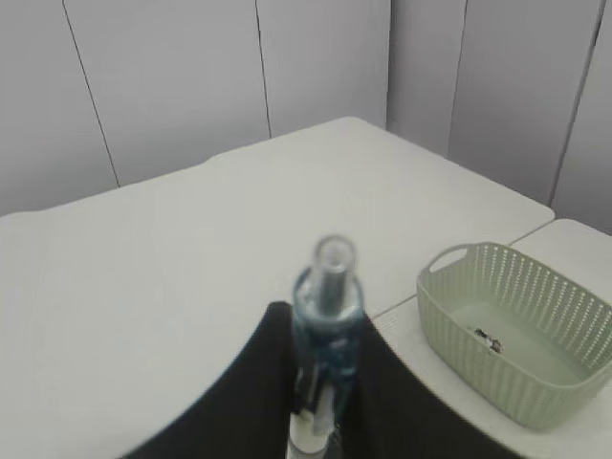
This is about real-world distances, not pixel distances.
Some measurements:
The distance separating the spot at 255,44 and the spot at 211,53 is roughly 0.11m.
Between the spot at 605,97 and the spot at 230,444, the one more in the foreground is the spot at 230,444.
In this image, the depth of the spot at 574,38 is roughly 0.86m.
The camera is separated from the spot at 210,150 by 1.13m.
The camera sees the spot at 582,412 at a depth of 0.51m.
